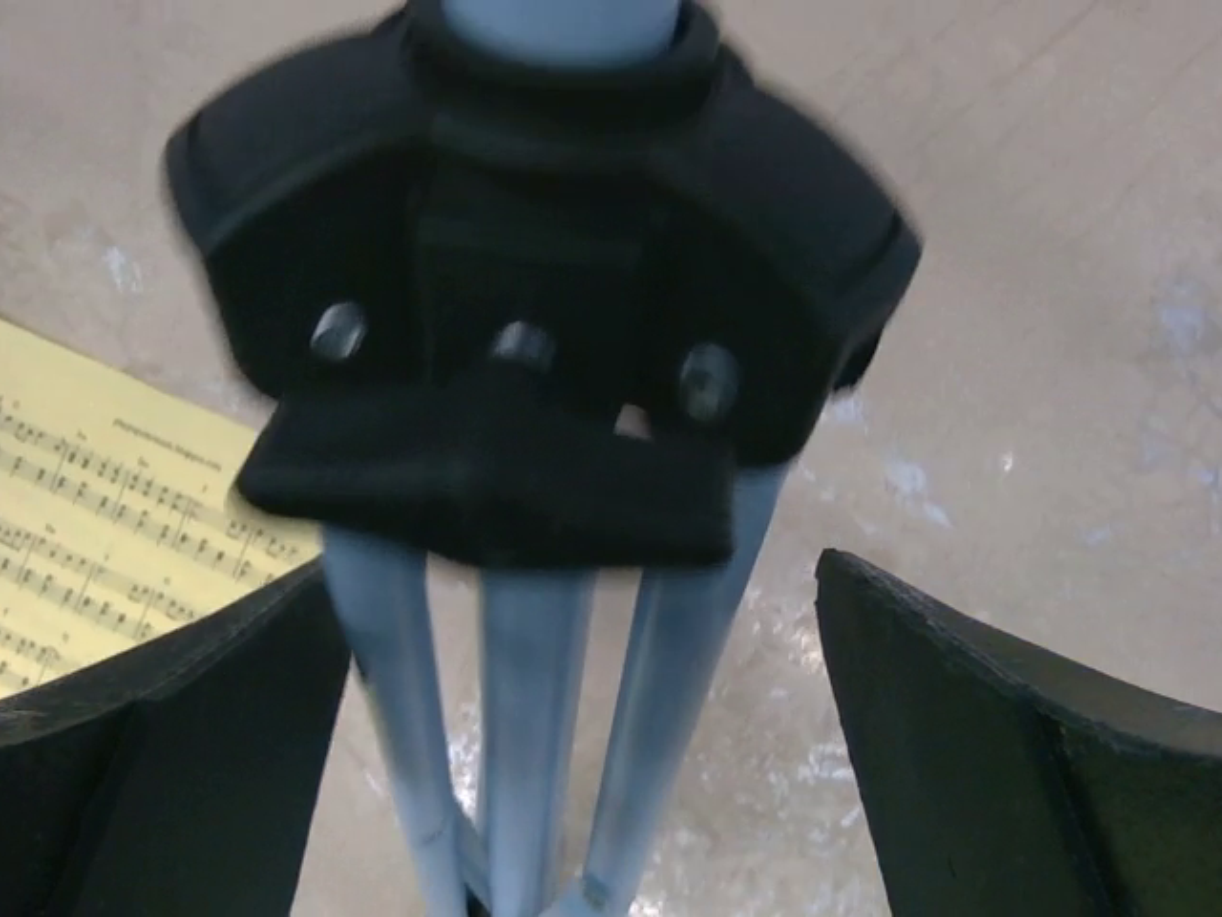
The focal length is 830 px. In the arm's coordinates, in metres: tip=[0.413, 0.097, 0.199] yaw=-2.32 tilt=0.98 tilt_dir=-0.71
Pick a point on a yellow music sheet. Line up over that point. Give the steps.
Yellow music sheet: pixel (60, 539)
Where the gripper would land: (615, 610)
Gap right in the image ≈ -0.236 m
Gap up in the image ≈ 0.030 m
Image right, in the arm's axes = (cos(yaw), sin(yaw)) = (cos(-2.32), sin(-2.32)) = (-0.681, -0.732)
Image up, in the arm's axes = (-sin(yaw), cos(yaw)) = (0.732, -0.681)
Move = gap right * image right + gap up * image up = -0.236 * (-0.681, -0.732) + 0.030 * (0.732, -0.681) = (0.183, 0.152) m
Target = tip + move = (0.413, 0.097) + (0.183, 0.152) = (0.596, 0.249) m
Length of the move = sqrt(0.183^2 + 0.152^2) = 0.238 m
Lined up already (within 0.02 m)? 0.238 >= 0.02, so no
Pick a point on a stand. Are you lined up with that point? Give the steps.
Stand: pixel (531, 234)
Where the gripper would land: (615, 610)
Gap right in the image ≈ 0.002 m
Gap up in the image ≈ 0.037 m
Image right, in the arm's axes = (cos(yaw), sin(yaw)) = (cos(-2.32), sin(-2.32)) = (-0.681, -0.732)
Image up, in the arm's axes = (-sin(yaw), cos(yaw)) = (0.732, -0.681)
Move = gap right * image right + gap up * image up = 0.002 * (-0.681, -0.732) + 0.037 * (0.732, -0.681) = (0.026, -0.027) m
Target = tip + move = (0.413, 0.097) + (0.026, -0.027) = (0.439, 0.070) m
Length of the move = sqrt(0.026^2 + (-0.027)^2) = 0.037 m
Lined up (within 0.02 m)? 0.037 >= 0.02, so no
